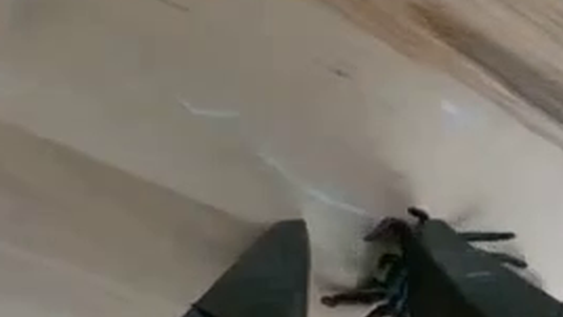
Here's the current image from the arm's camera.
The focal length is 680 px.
The real-world distance between the spot at pixel (148, 307) and the spot at pixel (24, 36) is approximately 44mm.
Straight-line distance, the spot at pixel (146, 189) to the spot at pixel (309, 22): 32mm.
Relative to the camera, the spot at pixel (24, 36) sits at a depth of 82mm.
The range from the camera to the spot at pixel (316, 192) is 101mm.
Looking through the camera, the spot at pixel (148, 307) is about 104mm away.
In the real scene, the spot at pixel (423, 36) and the spot at pixel (137, 15) are separated by 39mm, point to point.
Seen from the camera, the spot at pixel (423, 36) lies at a depth of 94mm.
